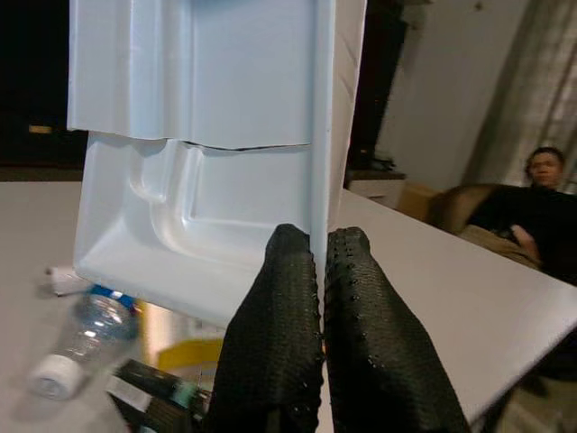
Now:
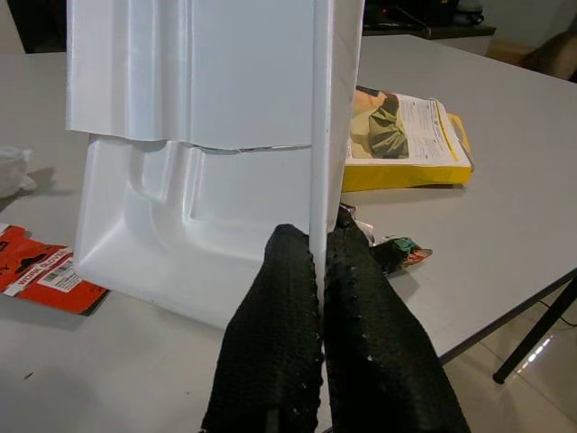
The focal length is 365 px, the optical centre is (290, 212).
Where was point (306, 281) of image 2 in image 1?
on the gripper
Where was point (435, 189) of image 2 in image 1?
hidden
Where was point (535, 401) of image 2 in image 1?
out of view
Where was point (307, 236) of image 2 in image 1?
on the gripper
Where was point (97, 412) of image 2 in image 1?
out of view
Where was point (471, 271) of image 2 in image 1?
out of view
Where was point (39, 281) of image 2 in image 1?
out of view
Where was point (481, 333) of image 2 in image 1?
out of view
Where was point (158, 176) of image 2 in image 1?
moved
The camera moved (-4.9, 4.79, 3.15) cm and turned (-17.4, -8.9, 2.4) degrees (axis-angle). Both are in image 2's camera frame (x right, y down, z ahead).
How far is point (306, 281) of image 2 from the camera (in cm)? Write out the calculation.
Match in image 1: it moves with the camera, so can't triangulate
Estimated depth ≈ 7.0 cm
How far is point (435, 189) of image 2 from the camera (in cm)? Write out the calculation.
Match in image 1: hidden, so can't triangulate
Estimated depth ≈ 33.7 cm
